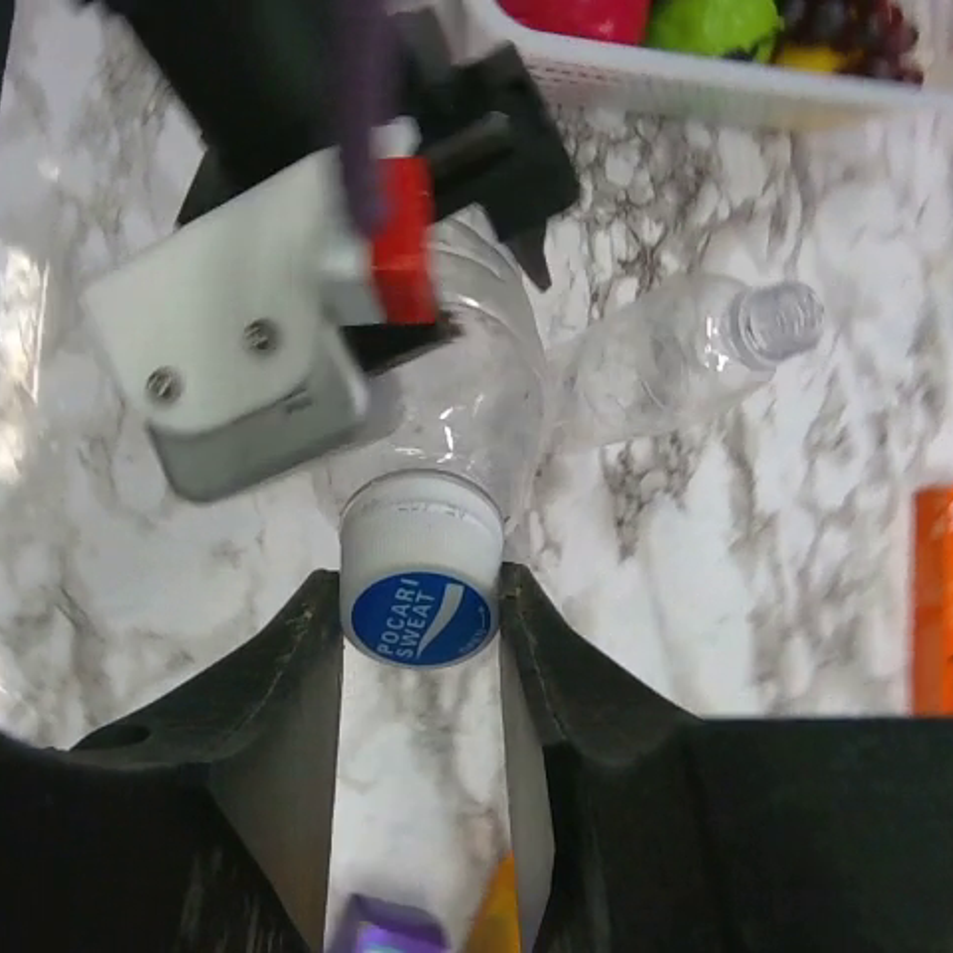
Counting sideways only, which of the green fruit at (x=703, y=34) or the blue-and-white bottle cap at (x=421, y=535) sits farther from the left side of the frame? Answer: The green fruit
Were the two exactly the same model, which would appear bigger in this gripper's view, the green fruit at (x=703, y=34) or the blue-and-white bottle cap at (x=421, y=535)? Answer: The blue-and-white bottle cap
